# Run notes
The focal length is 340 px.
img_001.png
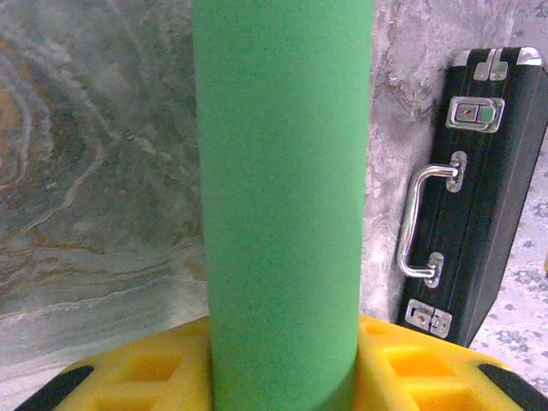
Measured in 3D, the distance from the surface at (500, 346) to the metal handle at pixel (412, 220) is 0.446 m.
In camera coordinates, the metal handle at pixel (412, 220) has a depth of 0.293 m.
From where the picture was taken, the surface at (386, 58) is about 0.211 m away.
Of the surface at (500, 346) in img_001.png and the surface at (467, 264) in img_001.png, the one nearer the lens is the surface at (467, 264) in img_001.png.
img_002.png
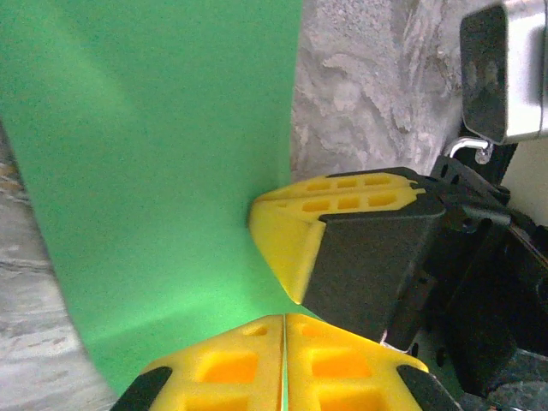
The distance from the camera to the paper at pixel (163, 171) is 0.107 m.
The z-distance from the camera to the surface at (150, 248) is 0.112 m.
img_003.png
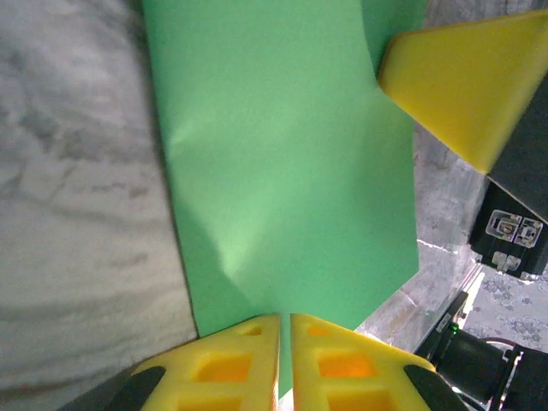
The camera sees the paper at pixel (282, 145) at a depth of 0.076 m.
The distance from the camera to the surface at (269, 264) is 0.087 m.
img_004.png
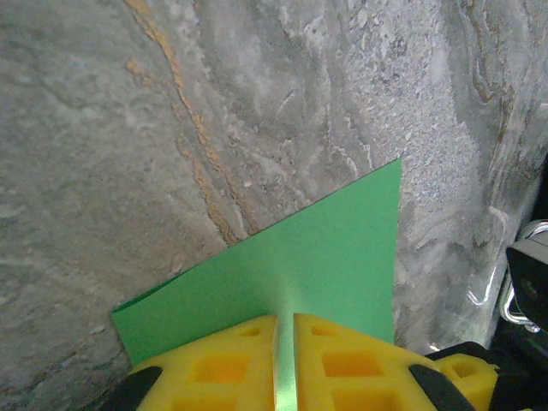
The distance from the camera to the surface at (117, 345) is 0.063 m.
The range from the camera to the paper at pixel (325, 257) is 0.101 m.
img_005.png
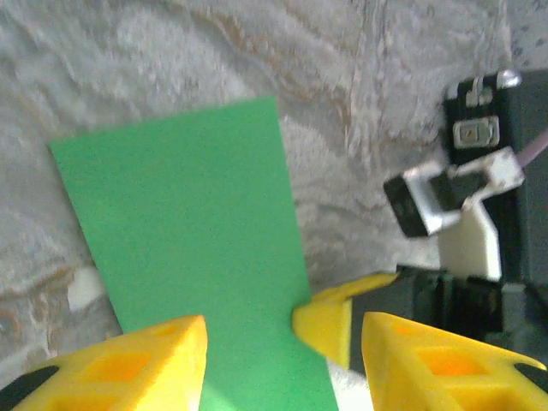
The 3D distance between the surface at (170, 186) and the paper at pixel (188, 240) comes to 0.029 m.
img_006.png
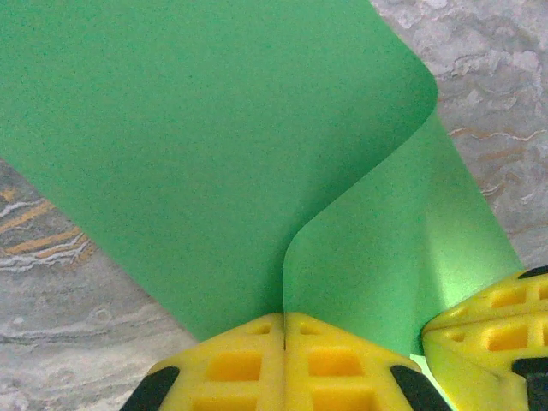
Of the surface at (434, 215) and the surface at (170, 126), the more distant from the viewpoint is the surface at (434, 215).
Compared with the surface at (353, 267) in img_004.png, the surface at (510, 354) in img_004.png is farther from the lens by 0.060 m.
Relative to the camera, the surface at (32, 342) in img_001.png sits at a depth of 0.098 m.
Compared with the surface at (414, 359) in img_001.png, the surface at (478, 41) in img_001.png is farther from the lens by 0.272 m.
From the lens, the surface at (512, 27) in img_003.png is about 0.069 m away.
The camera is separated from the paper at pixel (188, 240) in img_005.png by 0.177 m.
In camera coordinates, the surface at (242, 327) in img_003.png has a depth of 0.080 m.
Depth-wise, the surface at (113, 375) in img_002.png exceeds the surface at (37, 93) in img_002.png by 0.037 m.
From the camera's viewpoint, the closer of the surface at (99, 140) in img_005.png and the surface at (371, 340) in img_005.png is the surface at (371, 340) in img_005.png.
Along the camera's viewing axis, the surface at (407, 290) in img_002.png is 0.115 m out.
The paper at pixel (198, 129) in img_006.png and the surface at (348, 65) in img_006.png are 0.046 m apart.
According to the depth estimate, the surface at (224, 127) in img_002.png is 0.120 m from the camera.
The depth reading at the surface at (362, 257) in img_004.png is 0.117 m.
